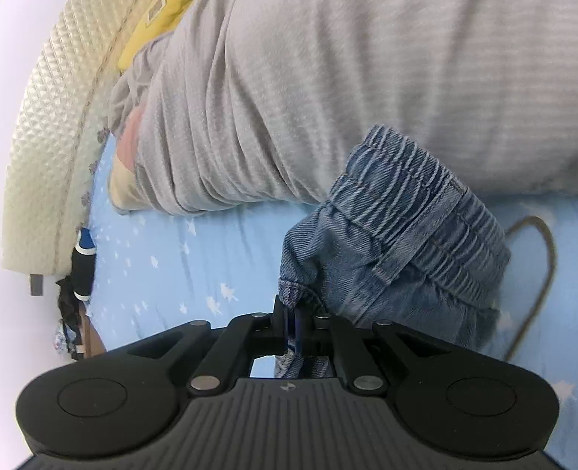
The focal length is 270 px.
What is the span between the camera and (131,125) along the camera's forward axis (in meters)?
0.304

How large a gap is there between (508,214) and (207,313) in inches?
17.60

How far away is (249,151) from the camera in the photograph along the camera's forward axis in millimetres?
219

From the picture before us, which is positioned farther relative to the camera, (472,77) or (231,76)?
(231,76)

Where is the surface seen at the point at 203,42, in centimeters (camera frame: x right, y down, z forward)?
(-7.1, -16.1, 18.4)

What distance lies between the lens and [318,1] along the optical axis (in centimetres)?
10.3

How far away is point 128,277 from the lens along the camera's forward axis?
0.694 m

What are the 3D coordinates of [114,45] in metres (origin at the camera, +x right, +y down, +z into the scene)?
(-0.769, -0.834, 0.826)

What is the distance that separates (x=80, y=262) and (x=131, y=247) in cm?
54.9

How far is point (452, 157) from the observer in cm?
12.8

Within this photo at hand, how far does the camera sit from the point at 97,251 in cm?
95.4

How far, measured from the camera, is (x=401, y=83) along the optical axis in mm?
114

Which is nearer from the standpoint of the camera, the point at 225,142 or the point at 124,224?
the point at 225,142

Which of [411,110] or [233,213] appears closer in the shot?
[411,110]

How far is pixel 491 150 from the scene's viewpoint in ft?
0.359

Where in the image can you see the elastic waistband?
[403, 229]

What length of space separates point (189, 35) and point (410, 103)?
202 millimetres

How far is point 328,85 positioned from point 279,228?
233mm
